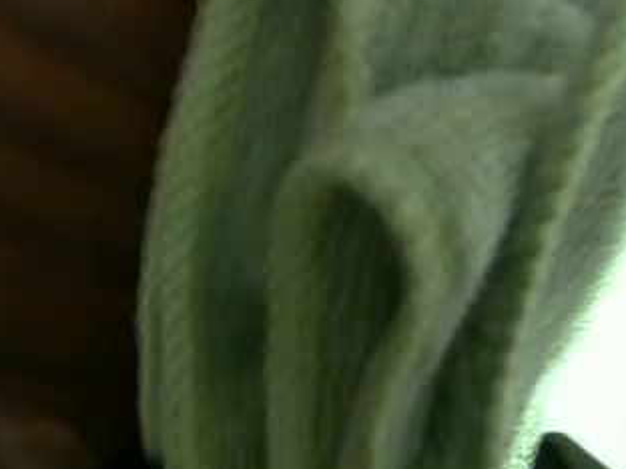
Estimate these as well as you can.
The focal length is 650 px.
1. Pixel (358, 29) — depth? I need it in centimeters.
7.6 cm
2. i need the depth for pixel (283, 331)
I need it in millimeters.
75 mm
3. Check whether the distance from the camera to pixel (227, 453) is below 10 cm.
Yes
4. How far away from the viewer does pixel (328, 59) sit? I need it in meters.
0.077 m
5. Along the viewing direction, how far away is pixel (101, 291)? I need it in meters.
0.083 m
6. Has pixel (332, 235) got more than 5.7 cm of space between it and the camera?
Yes
